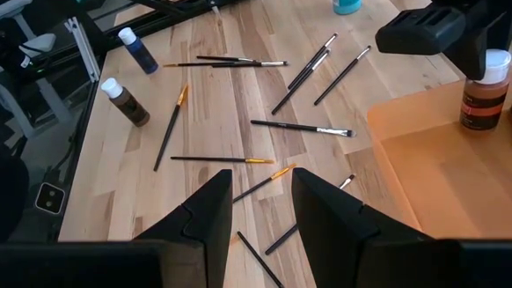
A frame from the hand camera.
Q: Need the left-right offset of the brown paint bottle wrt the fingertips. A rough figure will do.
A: The side offset from the fingertips to the brown paint bottle works out to 23 centimeters to the right.
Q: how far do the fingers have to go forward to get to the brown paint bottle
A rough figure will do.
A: In the pointing direction, the distance still to close between the jaws and the brown paint bottle is 18 centimeters.
